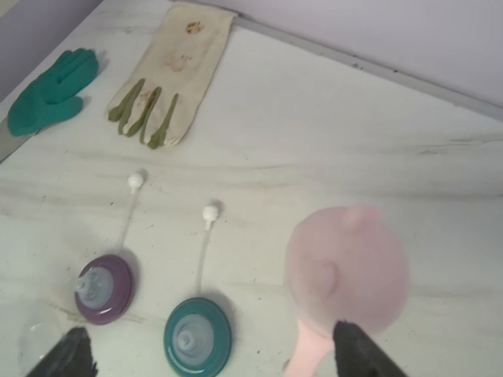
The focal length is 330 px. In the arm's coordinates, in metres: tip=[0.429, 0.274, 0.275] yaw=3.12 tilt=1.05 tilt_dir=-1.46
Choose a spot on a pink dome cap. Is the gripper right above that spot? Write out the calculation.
Pink dome cap: at (346, 271)
Spot straight below the gripper: (271, 373)
Error right in the image ≈ 0.051 m
Error up in the image ≈ 0.035 m
Image right, in the arm's axes = (cos(yaw), sin(yaw)) = (cos(3.12), sin(3.12)) = (-1.000, 0.022)
Image up, in the arm's axes = (-sin(yaw), cos(yaw)) = (-0.022, -1.000)
Move = error right × image right + error up × image up = 0.051 × (-1.000, 0.022) + 0.035 × (-0.022, -1.000) = (-0.052, -0.034) m
Target = tip + move = (0.429, 0.274) + (-0.052, -0.034) = (0.377, 0.240) m
Length of the move = √((-0.052)² + (-0.034)²) = 0.062 m
Lined up (within 0.02 m)? 0.062 ≥ 0.02, so no
